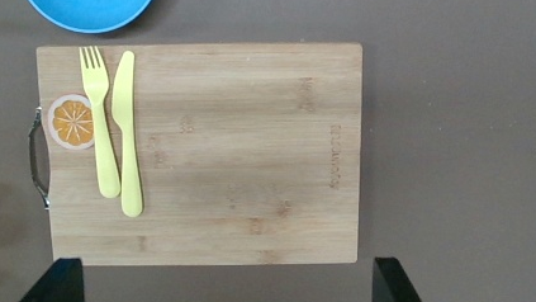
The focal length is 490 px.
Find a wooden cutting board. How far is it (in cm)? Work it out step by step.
Pixel: (248, 127)
Opposite edges: (50, 154), (359, 154)
Size in the image = 359 - 50 = 309 px
Actual size: about 32.0 cm
Depth = focal length * actual size / size in the image = 490 * 32.0 / 309 = 50.7 cm
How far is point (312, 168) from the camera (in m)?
0.512
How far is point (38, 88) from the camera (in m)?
0.503
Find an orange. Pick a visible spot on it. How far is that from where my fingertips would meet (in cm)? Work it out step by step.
Where the fingertips would meet: pixel (229, 268), depth: about 16.4 cm
Orange: pixel (69, 114), depth: about 49.6 cm
Ahead = object depth - fingertip depth = 49.6 - 16.4 = 33.2 cm
Right of the fingertips: about -18.3 cm
Down from the fingertips: about -3.0 cm
Total distance = sqrt(ahead^2 + right^2 + down^2) = sqrt(33.2^2 + (-18.3)^2 + (-3.0)^2) = 38.0 cm
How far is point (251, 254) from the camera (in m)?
0.526
